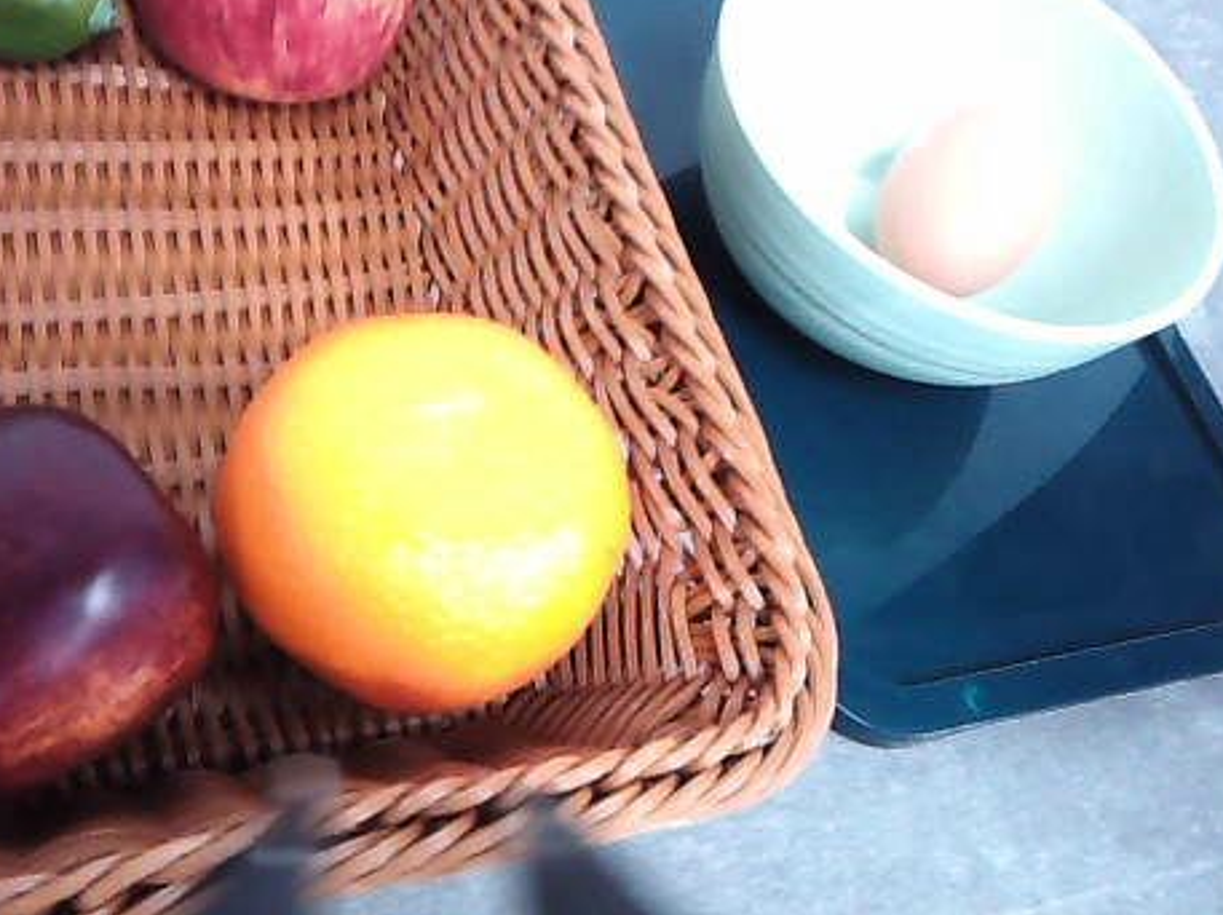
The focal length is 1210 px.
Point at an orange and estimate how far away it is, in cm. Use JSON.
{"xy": [426, 493], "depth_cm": 20.5}
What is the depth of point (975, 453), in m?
0.33
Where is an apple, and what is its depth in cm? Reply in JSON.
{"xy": [4, 605], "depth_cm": 18.1}
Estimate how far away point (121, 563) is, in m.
0.19
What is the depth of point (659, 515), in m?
0.24
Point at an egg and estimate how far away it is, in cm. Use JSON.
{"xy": [967, 204], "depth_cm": 34.5}
